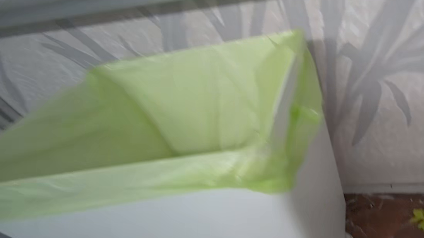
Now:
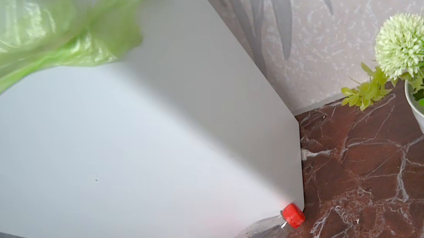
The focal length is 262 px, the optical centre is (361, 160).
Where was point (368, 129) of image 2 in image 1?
[414, 236]
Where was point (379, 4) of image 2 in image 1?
out of view
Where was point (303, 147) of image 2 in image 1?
[347, 231]
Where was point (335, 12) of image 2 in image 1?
[411, 127]
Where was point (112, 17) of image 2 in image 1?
[296, 155]
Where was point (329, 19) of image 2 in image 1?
[404, 129]
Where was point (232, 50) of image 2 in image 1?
[326, 144]
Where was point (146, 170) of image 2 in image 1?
out of view
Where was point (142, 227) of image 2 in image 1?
out of view
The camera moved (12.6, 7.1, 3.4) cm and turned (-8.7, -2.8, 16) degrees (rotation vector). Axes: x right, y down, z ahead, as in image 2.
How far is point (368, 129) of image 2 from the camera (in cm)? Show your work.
Same point in image 1: (414, 236)
Lens distortion: small, but non-square pixels can throw off triangulation
Estimated depth ≈ 43.4 cm
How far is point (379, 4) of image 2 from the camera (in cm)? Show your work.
Same point in image 1: out of view, so can't triangulate
Estimated depth ≈ 41.7 cm
